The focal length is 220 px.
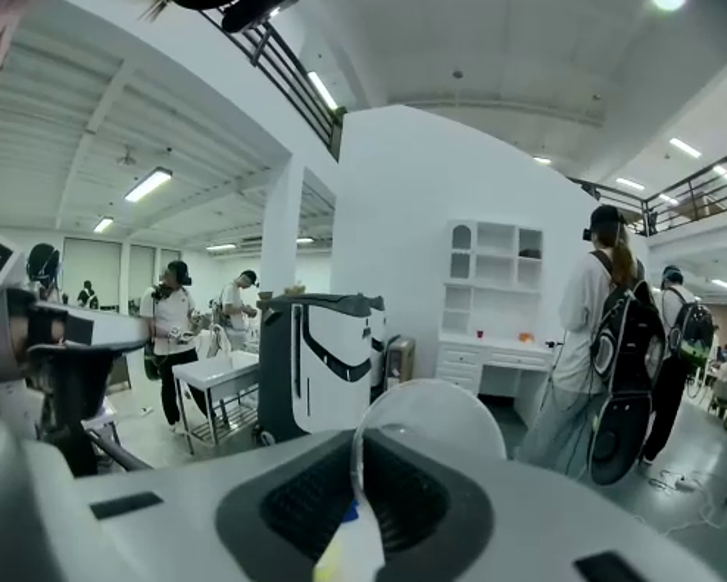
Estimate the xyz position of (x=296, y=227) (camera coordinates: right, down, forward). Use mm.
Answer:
(-595, -575, 1927)

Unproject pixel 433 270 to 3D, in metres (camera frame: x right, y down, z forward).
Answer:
(0.711, -0.218, 2.212)

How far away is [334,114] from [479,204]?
7.896ft

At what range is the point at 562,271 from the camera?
5.908 feet

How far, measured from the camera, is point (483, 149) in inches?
83.83

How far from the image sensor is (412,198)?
7.641 feet

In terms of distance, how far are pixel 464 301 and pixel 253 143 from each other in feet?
7.643

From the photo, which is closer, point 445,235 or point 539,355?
point 539,355

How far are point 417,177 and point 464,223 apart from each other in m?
0.792

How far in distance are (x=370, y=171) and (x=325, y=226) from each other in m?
1.774

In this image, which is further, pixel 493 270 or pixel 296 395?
pixel 493 270

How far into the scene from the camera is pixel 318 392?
3.656ft

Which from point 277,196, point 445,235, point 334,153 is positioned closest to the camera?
point 277,196

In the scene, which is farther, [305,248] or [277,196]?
[305,248]

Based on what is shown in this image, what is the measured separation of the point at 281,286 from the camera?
1776 mm

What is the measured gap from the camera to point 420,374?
2205 millimetres

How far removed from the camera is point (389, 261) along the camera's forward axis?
237.6 cm

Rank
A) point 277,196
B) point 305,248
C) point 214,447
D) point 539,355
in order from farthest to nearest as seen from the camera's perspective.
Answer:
point 305,248, point 277,196, point 539,355, point 214,447

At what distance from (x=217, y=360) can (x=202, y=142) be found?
6.941ft

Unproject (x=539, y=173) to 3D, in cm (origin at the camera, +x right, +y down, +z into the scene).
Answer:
(190.0, -134.3, 193.4)

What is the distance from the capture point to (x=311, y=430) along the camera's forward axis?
109.5 cm

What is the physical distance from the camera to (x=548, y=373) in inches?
55.91

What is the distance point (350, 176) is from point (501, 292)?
2142 mm
